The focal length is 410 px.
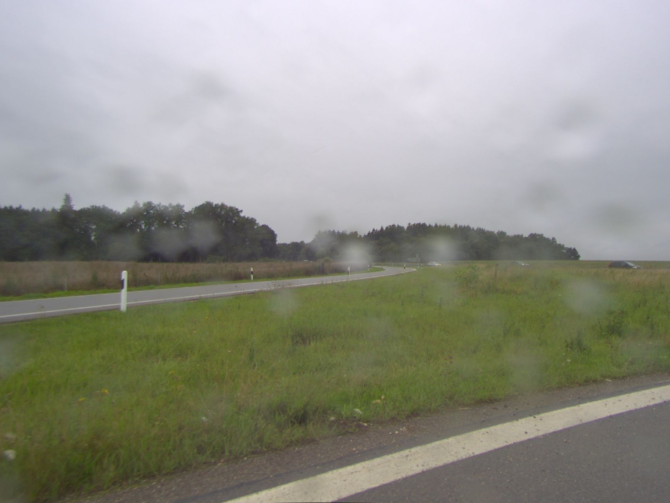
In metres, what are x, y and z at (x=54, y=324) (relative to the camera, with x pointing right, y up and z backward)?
(-5.60, -1.39, -8.10)

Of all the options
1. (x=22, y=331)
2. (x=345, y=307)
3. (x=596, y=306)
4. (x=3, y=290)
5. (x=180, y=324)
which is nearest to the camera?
(x=22, y=331)

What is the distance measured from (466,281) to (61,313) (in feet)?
42.4

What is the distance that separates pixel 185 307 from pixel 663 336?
10.4m

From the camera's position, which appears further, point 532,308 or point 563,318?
point 532,308

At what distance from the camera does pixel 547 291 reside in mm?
12639

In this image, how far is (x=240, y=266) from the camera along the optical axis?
119ft

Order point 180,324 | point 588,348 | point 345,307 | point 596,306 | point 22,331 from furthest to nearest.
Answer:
point 596,306 > point 345,307 > point 180,324 > point 22,331 > point 588,348

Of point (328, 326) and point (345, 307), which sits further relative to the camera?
point (345, 307)

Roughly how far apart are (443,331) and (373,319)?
139 cm

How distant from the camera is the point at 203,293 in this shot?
13954mm

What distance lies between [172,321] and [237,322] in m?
1.60

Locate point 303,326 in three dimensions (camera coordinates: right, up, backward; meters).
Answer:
(-0.60, -1.36, -7.80)

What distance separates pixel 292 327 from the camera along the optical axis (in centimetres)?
778

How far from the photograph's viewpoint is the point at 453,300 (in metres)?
11.6

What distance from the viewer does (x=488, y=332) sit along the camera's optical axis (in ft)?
26.2

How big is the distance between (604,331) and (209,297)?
10790 mm

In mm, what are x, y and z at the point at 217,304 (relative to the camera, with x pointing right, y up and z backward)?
(-3326, -1454, -11585)

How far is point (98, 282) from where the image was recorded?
2250 cm

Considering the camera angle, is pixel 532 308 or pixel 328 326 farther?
pixel 532 308

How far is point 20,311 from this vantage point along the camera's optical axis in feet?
31.6

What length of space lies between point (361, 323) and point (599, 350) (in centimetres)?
394

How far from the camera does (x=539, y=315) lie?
9.34 metres
